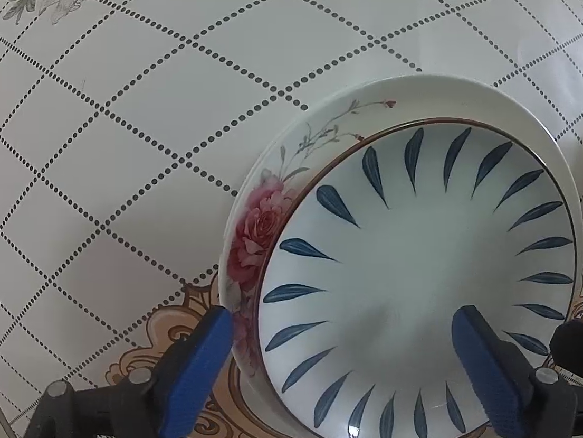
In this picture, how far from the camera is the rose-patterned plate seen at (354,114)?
12.3 cm.

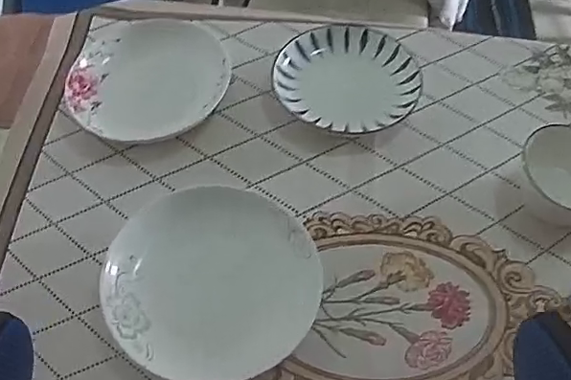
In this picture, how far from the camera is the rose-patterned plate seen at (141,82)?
72.6 cm.

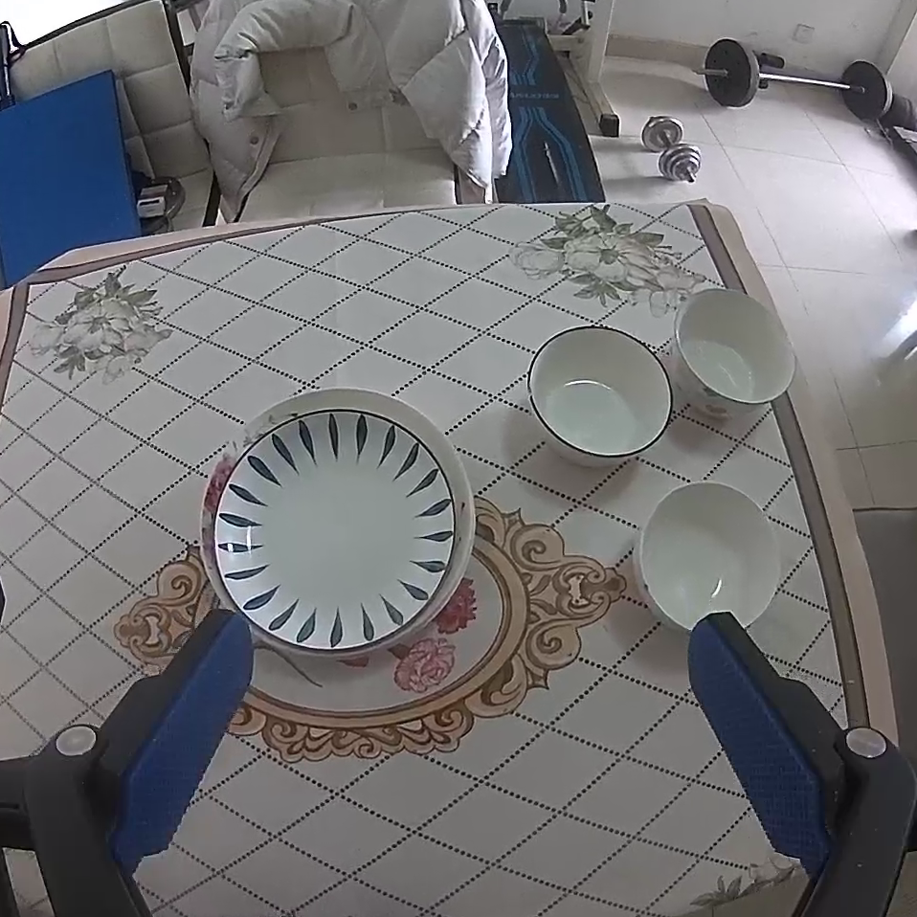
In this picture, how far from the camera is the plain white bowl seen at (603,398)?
49.3 cm.

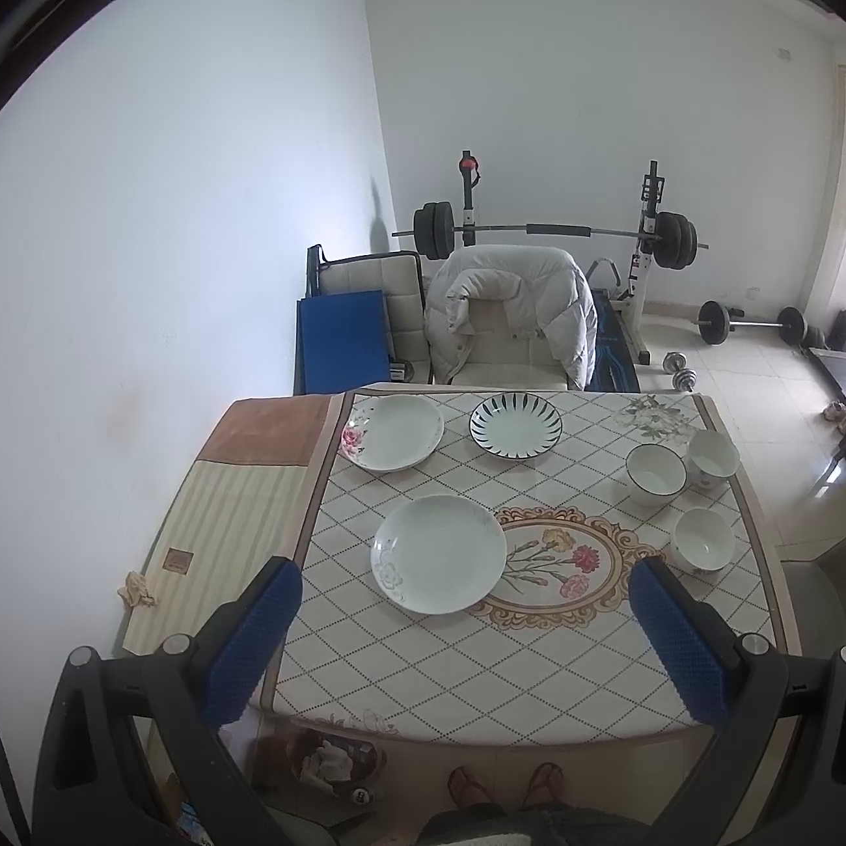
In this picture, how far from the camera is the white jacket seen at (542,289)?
119.3 cm.

